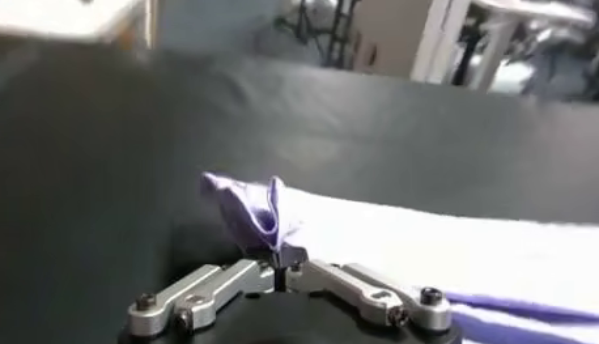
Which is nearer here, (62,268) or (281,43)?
(62,268)

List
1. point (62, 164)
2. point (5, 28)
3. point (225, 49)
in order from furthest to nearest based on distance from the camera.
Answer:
point (225, 49)
point (5, 28)
point (62, 164)

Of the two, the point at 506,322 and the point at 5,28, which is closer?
the point at 506,322

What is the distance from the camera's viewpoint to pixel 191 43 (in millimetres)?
2993

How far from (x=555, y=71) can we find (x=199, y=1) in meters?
3.190

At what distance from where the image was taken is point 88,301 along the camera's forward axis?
232mm

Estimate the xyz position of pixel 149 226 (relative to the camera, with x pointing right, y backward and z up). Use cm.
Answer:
(-10.4, -29.0, -3.8)

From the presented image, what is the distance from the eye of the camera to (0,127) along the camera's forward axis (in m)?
0.351

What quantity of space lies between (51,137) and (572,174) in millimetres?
511

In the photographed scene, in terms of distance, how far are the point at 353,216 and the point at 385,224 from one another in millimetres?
24

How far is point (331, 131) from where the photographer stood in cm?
45.4

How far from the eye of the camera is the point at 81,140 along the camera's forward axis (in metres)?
0.357

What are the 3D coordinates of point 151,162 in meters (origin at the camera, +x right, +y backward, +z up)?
(-0.125, -0.350, 0.008)

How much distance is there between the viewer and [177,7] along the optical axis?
371.1 cm

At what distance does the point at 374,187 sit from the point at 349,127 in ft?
0.351

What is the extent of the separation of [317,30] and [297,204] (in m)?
3.514

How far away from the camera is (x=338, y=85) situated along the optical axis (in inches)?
21.98

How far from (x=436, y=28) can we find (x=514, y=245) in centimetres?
109.5

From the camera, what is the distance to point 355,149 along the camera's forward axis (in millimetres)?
432

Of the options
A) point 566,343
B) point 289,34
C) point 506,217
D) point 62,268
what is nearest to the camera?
point 62,268

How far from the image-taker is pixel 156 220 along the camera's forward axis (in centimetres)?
29.6

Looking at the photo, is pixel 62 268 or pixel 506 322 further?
pixel 506 322

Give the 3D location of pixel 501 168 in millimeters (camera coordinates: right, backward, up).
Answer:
(204, -457, 5)
